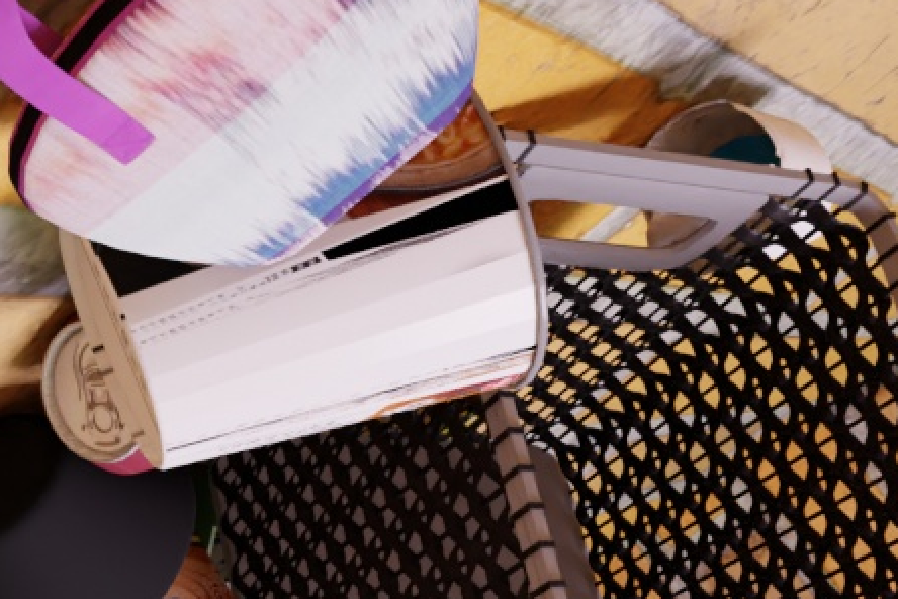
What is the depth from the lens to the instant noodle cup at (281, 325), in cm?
59.5
